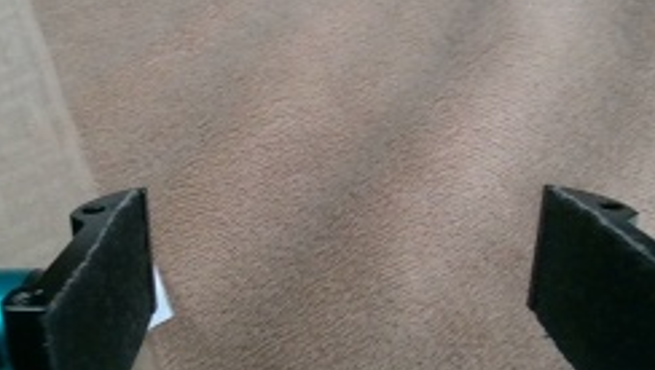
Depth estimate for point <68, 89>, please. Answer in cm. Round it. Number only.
23
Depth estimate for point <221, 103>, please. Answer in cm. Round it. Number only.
22
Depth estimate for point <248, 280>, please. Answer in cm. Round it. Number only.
18
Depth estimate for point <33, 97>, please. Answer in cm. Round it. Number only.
23
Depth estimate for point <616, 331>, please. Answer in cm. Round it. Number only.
8
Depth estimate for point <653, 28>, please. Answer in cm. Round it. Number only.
25
